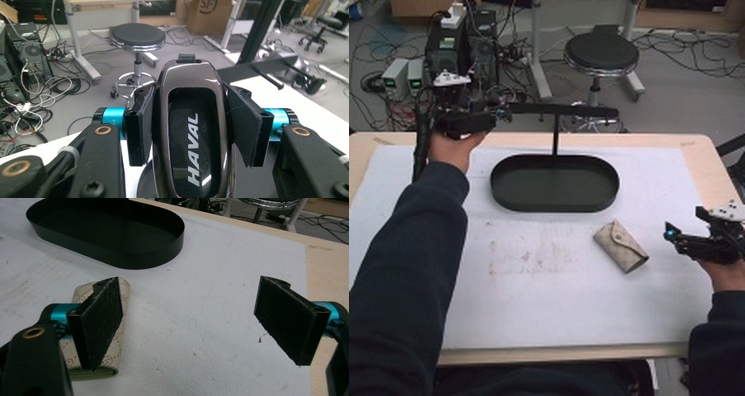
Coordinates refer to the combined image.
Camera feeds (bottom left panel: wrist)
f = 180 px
(1) does the spot at (323,381) sit further than 7 cm away from the lens
Solution: yes
(2) Estimate the true distance between the spot at (323,381) and the spot at (26,336).
Solution: 23.2 cm
(3) Figure out whether the spot at (26,336) or the spot at (87,209) is nearer the camera.
Solution: the spot at (26,336)
(4) how about the spot at (321,217), is it farther than 100 cm from the camera
Solution: yes
